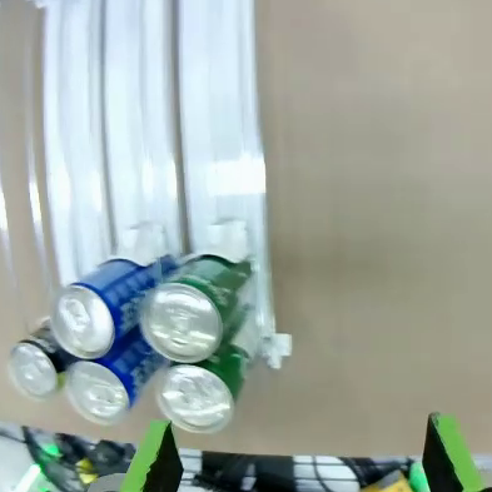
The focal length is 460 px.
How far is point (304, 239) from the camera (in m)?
0.395
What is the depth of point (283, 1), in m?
0.337
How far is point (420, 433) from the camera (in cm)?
44.2
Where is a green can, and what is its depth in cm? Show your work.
Position in the image: (189, 311)
Opposite edges: (169, 278), (229, 329)
Apparent span = √((229 − 169)² + (329 − 278)²) = 79 px
Real span ≈ 4.9 cm
Distance = focal length × real span / apparent span = 460 × 4.9 / 79 = 28.5 cm
